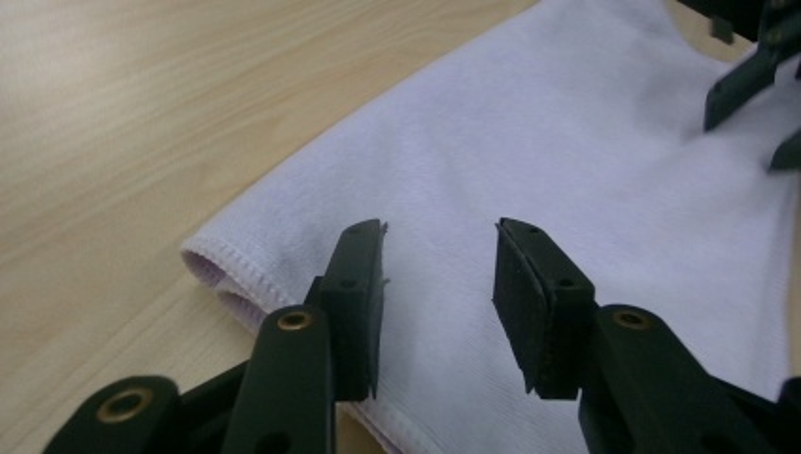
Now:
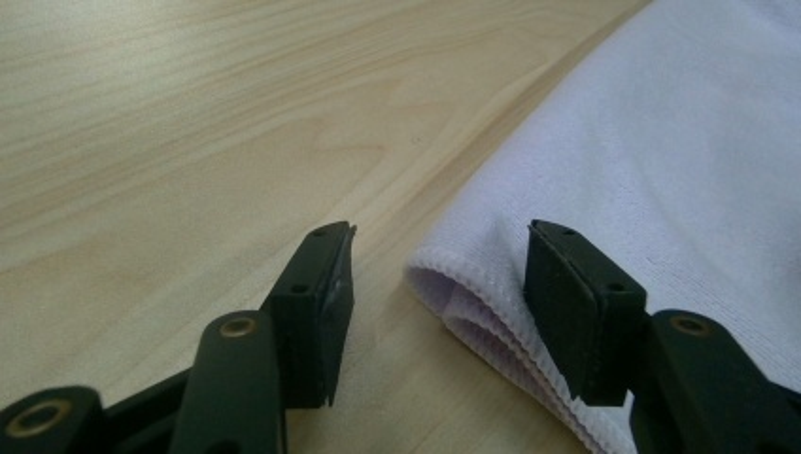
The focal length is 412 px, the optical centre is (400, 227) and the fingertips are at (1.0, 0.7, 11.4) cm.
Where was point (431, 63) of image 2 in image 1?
[312, 97]
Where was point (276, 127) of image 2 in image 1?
[164, 178]
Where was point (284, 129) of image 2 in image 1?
[171, 179]
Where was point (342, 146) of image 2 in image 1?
[227, 185]
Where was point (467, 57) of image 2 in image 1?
[347, 86]
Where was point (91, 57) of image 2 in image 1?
out of view
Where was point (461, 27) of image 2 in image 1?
[342, 59]
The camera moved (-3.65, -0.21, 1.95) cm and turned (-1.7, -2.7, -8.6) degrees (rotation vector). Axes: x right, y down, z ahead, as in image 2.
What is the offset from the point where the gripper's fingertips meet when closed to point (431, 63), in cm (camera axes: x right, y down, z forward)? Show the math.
Match in image 1: (312, 97)
Lens distortion: small
Corrected for the turn = (312, 97) rotated by (1.7, 2.7, 8.6) degrees = (353, 74)
Parallax in x = 353 - 431 = -78 px
Pixels from centre = 353 - 400 = -47 px
Depth = (focal length * move right - pixels from centre * move ahead) / parallax = (412 * (-3.65) - (-47) * 1.95) / (-78) = (-1503.8 - (-91.65)) / (-78) = -1412.15 / (-78) = 18.1 cm
Right of the camera = (x - centre x) * depth / focal length = (431 - 400) * 18.1 / 412 = 1.4 cm
Down from the camera = (y - centre y) * depth / focal length = (63 - 227) * 18.1 / 412 = -7.2 cm
Offset = (right, down, depth) - fingertips = (1.4, -7.2, 18.1) - (1.0, 0.7, 11.4) = (0.4, -7.9, 6.7) cm
Would the fingertips close on that exact spot? no
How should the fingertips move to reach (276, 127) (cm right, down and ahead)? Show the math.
Match in image 1: (164, 178)
Lens distortion: small
Corrected for the turn = (164, 178) rotated by (1.7, 2.7, 8.6) degrees = (199, 134)
Parallax in x = 199 - 276 = -77 px
Pixels from centre = 199 - 400 = -201 px
Depth = (focal length * move right - pixels from centre * move ahead) / parallax = (412 * (-3.65) - (-201) * 1.95) / (-77) = (-1503.8 - (-391.95)) / (-77) = -1111.85 / (-77) = 14.4 cm
Right of the camera = (x - centre x) * depth / focal length = (276 - 400) * 14.4 / 412 = -4.3 cm
Down from the camera = (y - centre y) * depth / focal length = (127 - 227) * 14.4 / 412 = -3.5 cm
Offset = (right, down, depth) - fingertips = (-4.3, -3.5, 14.4) - (1.0, 0.7, 11.4) = (-5.3, -4.2, 3.0) cm
Would the fingertips close on that exact spot? no
